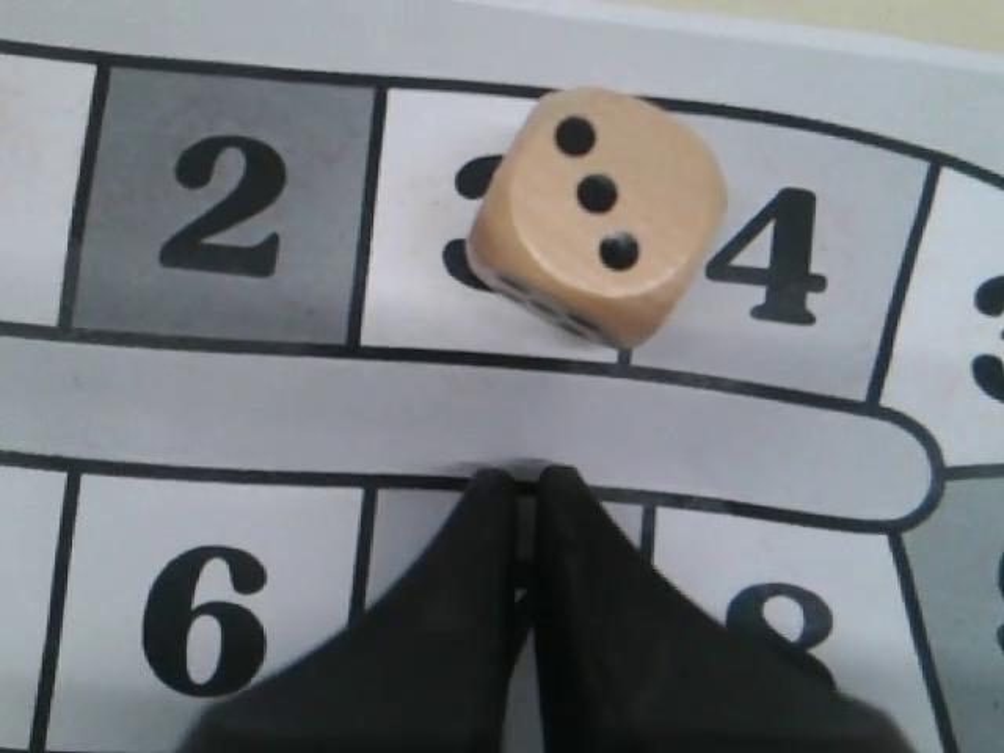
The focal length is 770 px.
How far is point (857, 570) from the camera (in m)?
0.129
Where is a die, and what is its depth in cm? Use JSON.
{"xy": [596, 212], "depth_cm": 10.3}
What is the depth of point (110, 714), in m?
0.122
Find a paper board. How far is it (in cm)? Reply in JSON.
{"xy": [237, 411], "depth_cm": 12.7}
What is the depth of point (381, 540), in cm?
12.6
